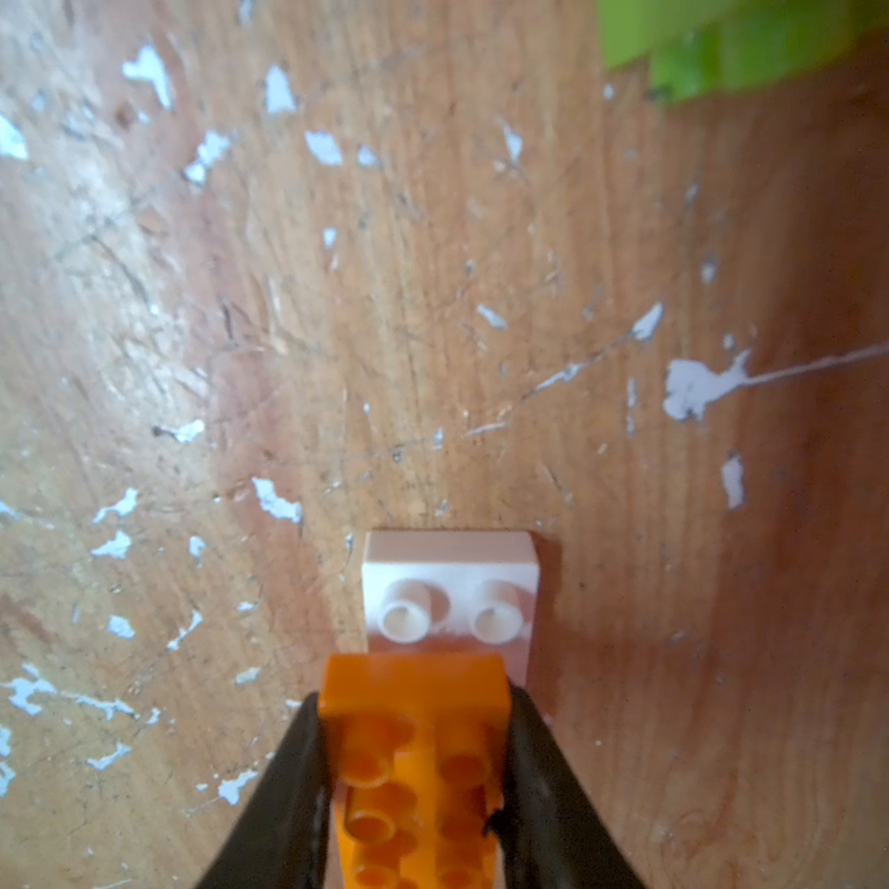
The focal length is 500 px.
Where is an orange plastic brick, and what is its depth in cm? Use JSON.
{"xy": [413, 714], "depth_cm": 8.1}
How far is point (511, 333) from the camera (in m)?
0.082
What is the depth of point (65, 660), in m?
0.117
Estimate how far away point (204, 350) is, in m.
0.084
